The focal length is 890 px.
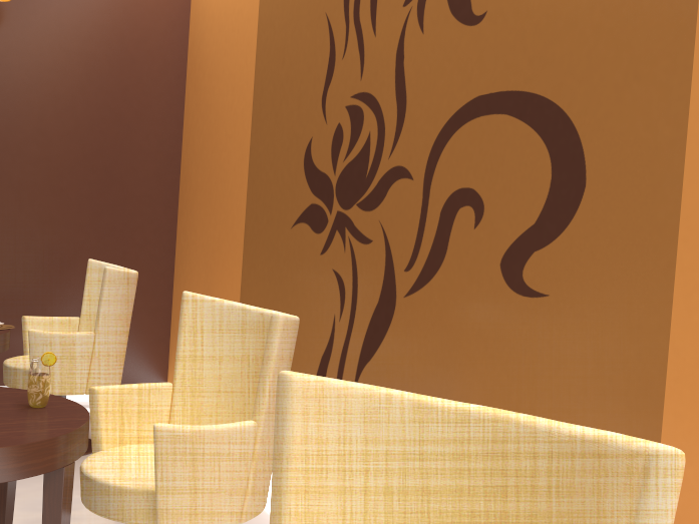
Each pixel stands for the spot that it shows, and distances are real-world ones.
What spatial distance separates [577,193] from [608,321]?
1.15ft

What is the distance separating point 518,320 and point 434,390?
515 millimetres

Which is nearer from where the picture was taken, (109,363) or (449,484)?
(449,484)

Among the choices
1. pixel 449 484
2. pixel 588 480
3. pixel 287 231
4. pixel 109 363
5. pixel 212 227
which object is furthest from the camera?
pixel 212 227

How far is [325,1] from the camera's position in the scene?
396 centimetres

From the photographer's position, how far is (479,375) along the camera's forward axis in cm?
273

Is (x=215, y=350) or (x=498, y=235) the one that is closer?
(x=498, y=235)

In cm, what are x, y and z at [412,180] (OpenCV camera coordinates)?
(22, -29, 317)

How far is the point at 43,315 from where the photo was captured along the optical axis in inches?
231

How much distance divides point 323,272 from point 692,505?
211 cm

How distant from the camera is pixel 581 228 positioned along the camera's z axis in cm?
234

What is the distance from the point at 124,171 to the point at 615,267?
445cm

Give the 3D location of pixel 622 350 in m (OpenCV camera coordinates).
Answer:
(0.65, 0.21, 2.19)

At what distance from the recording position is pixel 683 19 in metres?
2.06

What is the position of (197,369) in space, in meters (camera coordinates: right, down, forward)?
(-0.56, 0.40, 3.26)

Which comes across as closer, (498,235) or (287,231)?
(498,235)

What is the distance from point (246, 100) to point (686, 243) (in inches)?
130

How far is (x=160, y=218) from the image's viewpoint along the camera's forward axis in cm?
617

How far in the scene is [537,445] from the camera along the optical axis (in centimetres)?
154

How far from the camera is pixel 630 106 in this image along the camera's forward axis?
220 centimetres

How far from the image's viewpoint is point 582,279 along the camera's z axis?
233 cm

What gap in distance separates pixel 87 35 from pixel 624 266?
467cm

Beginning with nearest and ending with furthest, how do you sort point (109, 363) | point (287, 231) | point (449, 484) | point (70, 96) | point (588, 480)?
point (588, 480) → point (449, 484) → point (287, 231) → point (109, 363) → point (70, 96)
